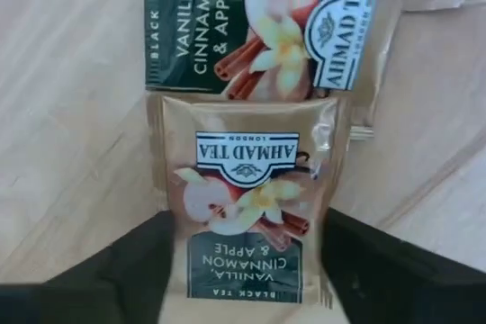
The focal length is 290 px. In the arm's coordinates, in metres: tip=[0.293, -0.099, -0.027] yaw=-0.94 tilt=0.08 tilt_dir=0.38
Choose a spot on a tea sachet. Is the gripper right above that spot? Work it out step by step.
Tea sachet: pixel (246, 211)
Spot straight below the gripper: (242, 215)
Gap right in the image ≈ -0.001 m
Gap up in the image ≈ 0.011 m
Image right, in the arm's axes = (cos(yaw), sin(yaw)) = (cos(-0.94), sin(-0.94)) = (0.590, -0.808)
Image up, in the arm's axes = (-sin(yaw), cos(yaw)) = (0.808, 0.590)
Move = gap right × image right + gap up × image up = -0.001 × (0.590, -0.808) + 0.011 × (0.808, 0.590) = (0.008, 0.007) m
Goal = tip + move = (0.293, -0.099) + (0.008, 0.007) = (0.301, -0.092) m
Length of the move = √(0.008² + 0.007²) = 0.011 m
Lined up (within 0.02 m)? 0.011 < 0.02, so yes
